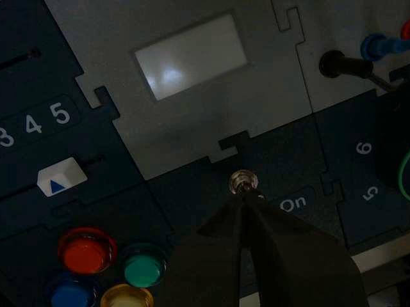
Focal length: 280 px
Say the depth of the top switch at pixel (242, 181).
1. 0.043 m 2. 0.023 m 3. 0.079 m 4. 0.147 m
4
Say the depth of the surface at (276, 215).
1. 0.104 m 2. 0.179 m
1
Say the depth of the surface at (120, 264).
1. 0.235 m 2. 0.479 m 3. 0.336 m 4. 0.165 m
4
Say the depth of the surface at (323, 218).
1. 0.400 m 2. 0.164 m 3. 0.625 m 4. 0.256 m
2
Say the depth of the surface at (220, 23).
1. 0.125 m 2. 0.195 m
1
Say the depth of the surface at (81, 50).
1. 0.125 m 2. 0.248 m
1
